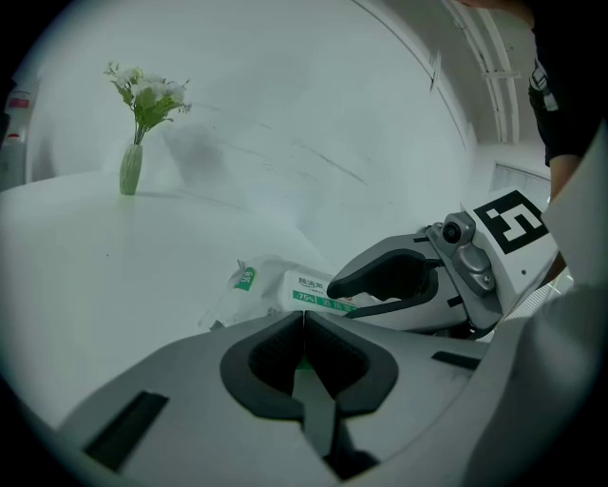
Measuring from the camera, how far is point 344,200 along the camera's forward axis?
2.392ft

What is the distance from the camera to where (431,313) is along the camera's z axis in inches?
2.86

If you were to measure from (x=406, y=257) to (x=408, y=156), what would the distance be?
1066mm

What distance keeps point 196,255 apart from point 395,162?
105.4 centimetres

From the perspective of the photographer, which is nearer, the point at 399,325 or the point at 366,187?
the point at 399,325

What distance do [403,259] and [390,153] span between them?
2.984ft

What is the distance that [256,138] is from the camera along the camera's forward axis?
47.6cm

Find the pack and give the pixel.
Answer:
(284,284)

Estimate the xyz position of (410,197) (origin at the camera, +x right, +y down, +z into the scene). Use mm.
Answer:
(790, -345, 915)

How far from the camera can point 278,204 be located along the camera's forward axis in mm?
620

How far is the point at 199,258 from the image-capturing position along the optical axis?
0.611 ft

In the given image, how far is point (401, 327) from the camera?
7.3 centimetres

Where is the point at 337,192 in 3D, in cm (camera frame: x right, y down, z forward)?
(16.2, -25.7, 69.8)

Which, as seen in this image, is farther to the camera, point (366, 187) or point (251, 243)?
point (366, 187)

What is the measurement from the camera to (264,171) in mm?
541

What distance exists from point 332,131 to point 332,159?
0.429ft

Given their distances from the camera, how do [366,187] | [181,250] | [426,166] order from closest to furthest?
[181,250]
[366,187]
[426,166]

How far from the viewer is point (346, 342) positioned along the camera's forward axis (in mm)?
65
